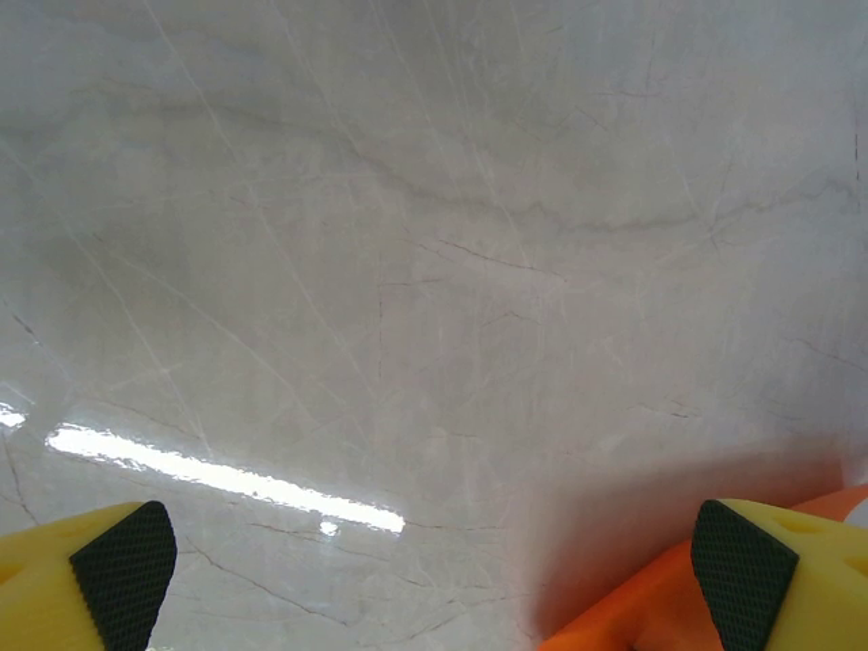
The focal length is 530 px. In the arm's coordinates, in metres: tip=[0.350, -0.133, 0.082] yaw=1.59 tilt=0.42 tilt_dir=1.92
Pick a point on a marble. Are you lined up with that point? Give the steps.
Marble: pixel (426, 292)
Spot straight below the gripper: (339, 387)
Gap right in the picture ≈ 0.026 m
Gap up in the picture ≈ 0.025 m
Picture right, in the arm's axes = (cos(yaw), sin(yaw)) = (cos(1.59), sin(1.59)) = (-0.019, 1.000)
Picture up, in the arm's axes = (-sin(yaw), cos(yaw)) = (-1.000, -0.019)
Move = gap right × picture right + gap up × picture up = 0.026 × (-0.019, 1.000) + 0.025 × (-1.000, -0.019) = (-0.025, 0.026) m
Goal = tip + move = (0.350, -0.133) + (-0.025, 0.026) = (0.325, -0.107) m
Length of the move = √((-0.025)² + 0.026²) = 0.036 m
Lined up (within 0.02 m)? 0.036 ≥ 0.02, so no
